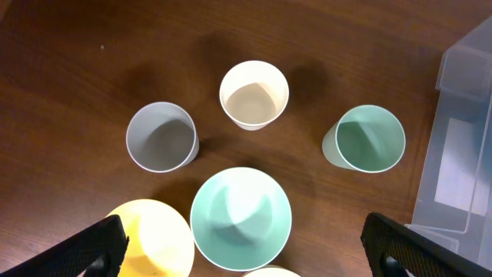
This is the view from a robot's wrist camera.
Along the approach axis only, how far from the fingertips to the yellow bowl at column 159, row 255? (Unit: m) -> The yellow bowl at column 159, row 255 is 0.158 meters ahead.
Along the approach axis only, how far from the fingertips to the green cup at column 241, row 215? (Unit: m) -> The green cup at column 241, row 215 is 0.189 meters ahead.
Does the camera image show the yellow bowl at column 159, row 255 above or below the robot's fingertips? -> The yellow bowl at column 159, row 255 appears below the robot's fingertips in the camera image.
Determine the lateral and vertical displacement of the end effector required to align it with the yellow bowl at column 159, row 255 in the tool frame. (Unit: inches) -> The gripper should go 4.6 inches to the left and 8.3 inches down.
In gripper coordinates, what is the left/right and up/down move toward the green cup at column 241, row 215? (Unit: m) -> The in-plane displacement from the gripper axis to the green cup at column 241, row 215 amounts to 0.006 meters to the left and 0.170 meters down.
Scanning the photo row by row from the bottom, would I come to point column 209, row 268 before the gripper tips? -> Yes.
